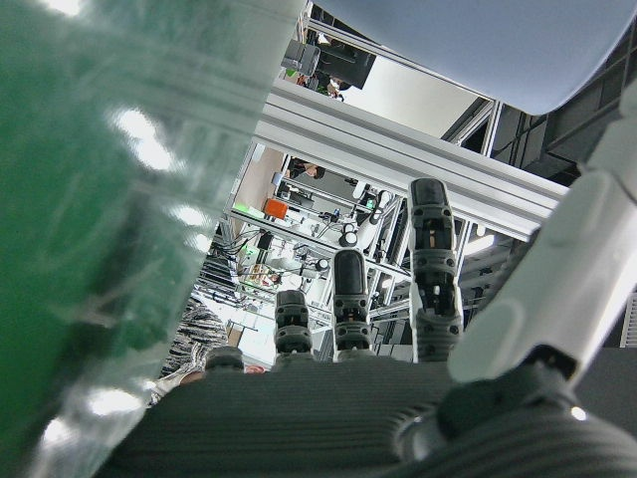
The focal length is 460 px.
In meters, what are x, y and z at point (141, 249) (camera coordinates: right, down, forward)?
(-0.042, 0.002, 0.110)

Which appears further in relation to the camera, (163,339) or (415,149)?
(415,149)

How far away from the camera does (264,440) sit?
0.08 m

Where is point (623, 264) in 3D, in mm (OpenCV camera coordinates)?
(45, 3, 67)

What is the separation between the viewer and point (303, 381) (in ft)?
0.32

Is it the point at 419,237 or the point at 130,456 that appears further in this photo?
the point at 419,237

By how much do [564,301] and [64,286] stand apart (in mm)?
78

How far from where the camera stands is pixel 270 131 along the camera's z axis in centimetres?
43.9

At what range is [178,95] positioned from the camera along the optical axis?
96 millimetres

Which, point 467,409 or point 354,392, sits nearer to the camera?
point 467,409

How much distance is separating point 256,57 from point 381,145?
0.29m

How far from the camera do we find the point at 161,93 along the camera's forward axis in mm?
86

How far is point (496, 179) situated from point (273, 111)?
0.23m

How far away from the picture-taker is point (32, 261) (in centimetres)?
6.3

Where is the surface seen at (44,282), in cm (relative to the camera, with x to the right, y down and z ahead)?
(-4.1, 0.6, 6.8)

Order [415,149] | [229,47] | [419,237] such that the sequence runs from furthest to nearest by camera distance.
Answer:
[415,149], [419,237], [229,47]

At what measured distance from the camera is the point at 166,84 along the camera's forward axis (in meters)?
0.09

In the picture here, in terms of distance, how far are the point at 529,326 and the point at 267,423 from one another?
4.7 cm

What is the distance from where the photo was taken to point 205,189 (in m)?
0.16

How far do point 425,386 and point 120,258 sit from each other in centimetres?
6.8

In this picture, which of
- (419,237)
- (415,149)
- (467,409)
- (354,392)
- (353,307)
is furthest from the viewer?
(415,149)

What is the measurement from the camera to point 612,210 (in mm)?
69

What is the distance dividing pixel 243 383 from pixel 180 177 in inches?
2.22
